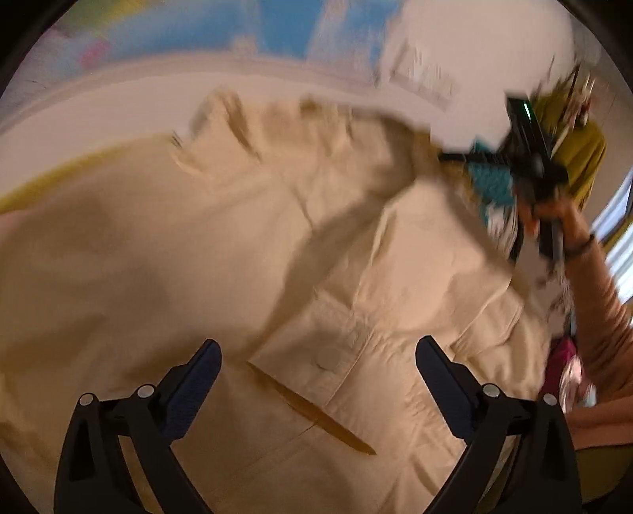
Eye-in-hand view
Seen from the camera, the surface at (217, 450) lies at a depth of 11.1 centimeters.
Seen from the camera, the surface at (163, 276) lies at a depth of 14.0 centimeters.
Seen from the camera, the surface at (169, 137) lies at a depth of 23.3 centimeters.
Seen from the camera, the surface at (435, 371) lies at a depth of 8.3 centimeters.
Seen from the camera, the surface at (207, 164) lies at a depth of 21.4 centimeters.
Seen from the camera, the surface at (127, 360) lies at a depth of 11.4 centimeters.
